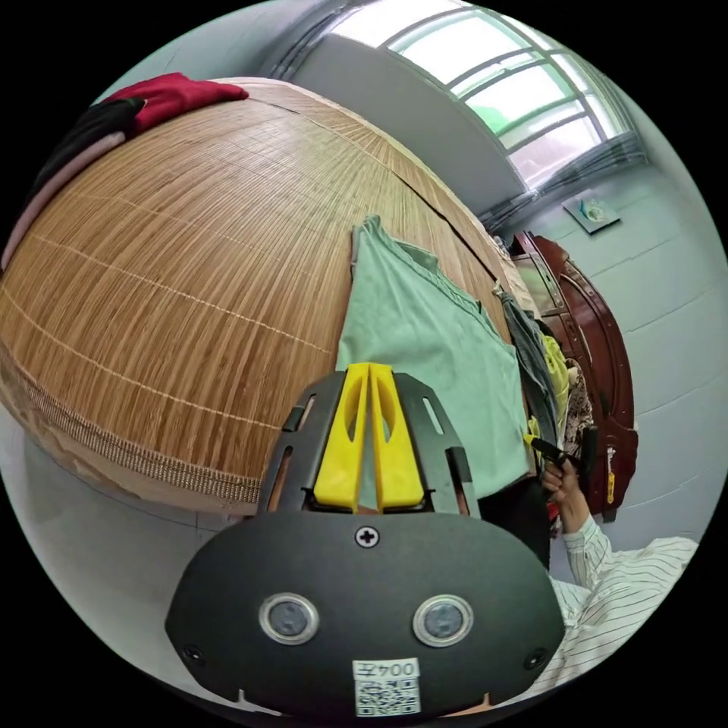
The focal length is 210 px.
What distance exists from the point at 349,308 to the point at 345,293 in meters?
0.03

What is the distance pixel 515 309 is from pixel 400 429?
94.6 cm

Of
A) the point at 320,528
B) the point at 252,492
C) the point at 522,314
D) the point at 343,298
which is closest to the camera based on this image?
the point at 320,528

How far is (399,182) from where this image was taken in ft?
1.74

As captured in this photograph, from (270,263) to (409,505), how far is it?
0.23 meters

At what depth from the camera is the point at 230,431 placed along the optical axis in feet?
0.42

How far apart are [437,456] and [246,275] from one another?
0.20 metres

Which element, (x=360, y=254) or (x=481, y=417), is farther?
(x=481, y=417)

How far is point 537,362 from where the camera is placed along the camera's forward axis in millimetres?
659

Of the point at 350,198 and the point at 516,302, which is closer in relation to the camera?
the point at 350,198

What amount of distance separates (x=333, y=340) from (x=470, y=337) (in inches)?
12.56

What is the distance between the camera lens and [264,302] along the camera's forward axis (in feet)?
0.56

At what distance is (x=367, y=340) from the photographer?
0.21 m

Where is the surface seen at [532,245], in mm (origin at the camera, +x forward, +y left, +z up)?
(1561, -1690, 1298)

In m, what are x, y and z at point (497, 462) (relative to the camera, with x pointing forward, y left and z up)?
(0.344, -0.249, -0.171)

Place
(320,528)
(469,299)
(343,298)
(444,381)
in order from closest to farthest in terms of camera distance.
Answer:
(320,528)
(343,298)
(444,381)
(469,299)

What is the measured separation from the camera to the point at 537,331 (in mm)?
776

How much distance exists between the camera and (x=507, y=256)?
1.62 meters

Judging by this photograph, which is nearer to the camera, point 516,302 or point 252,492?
point 252,492

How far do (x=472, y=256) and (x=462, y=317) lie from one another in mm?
520

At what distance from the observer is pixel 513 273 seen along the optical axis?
1.48m

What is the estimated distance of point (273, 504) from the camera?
59mm

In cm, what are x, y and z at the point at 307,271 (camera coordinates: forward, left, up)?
(21.1, 6.4, 10.9)
